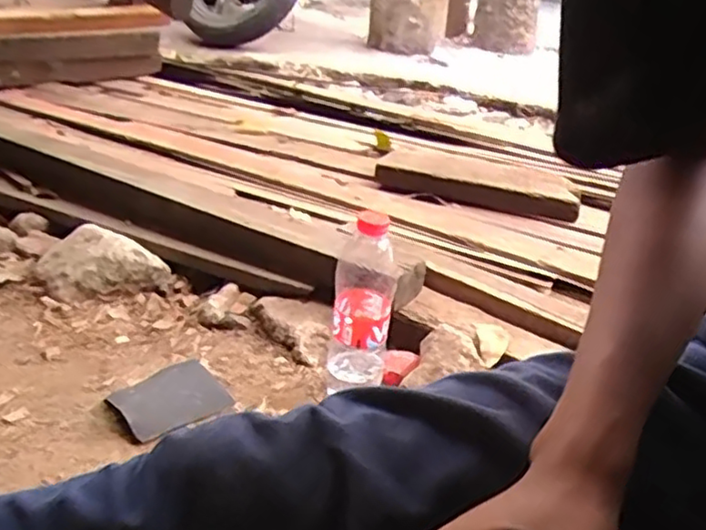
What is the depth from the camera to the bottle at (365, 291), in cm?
69.5
